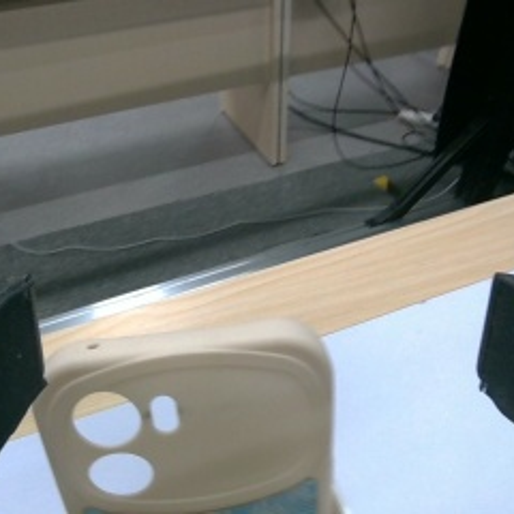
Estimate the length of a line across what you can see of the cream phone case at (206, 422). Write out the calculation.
Actual span ≈ 8.3 cm
Edge pixels: (38, 434), (333, 414)
Span in pixels = √((333 − 38)² + (434 − 414)²) = 296 px
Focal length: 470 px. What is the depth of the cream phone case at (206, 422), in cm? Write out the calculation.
Depth = focal length × actual span / span in pixels = 470 × 8.3 / 296 = 13.2 cm
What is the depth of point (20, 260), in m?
1.453
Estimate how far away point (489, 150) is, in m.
1.324
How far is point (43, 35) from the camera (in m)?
1.249
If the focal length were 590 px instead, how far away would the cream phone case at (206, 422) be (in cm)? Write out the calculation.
Depth = focal length × actual span / span in pixels = 590 × 8.3 / 296 = 16.5 cm
